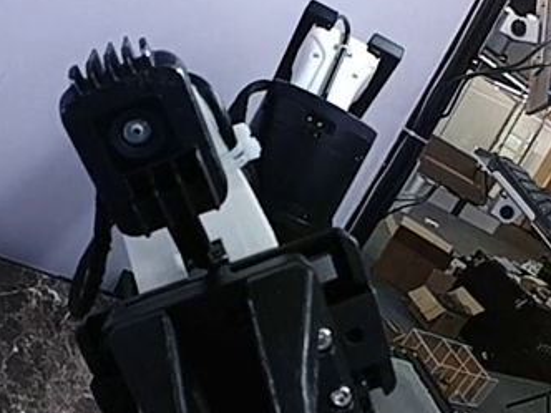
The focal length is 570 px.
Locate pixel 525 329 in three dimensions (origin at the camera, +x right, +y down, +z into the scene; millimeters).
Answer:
(1563, 749, 3269)

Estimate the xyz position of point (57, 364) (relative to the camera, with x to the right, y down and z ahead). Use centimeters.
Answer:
(-23.1, 16.6, 55.8)

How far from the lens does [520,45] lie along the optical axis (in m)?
0.748

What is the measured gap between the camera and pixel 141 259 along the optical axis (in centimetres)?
18.6

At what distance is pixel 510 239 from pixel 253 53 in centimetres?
430.4

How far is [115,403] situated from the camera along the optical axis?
0.184 m

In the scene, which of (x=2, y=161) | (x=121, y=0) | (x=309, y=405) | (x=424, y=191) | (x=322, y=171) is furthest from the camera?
(x=424, y=191)

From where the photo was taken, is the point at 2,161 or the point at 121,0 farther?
the point at 2,161

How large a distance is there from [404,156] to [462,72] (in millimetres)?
149

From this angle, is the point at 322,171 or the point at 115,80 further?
the point at 322,171

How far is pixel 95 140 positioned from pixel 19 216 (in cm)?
64.8

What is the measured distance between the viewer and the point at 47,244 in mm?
750

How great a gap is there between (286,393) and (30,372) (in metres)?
0.482

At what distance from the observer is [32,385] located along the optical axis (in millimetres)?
509

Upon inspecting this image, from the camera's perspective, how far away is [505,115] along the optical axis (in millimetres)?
4285

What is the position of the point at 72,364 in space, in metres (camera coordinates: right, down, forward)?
(-0.218, 0.169, 0.570)

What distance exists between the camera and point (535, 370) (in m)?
3.447

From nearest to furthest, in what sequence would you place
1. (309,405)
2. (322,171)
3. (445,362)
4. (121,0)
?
(309,405) → (322,171) → (121,0) → (445,362)

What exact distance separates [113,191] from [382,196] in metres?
0.694

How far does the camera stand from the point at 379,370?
192mm

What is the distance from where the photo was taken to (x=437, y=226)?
4052 mm

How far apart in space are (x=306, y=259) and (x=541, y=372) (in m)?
3.912

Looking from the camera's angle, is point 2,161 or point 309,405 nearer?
point 309,405
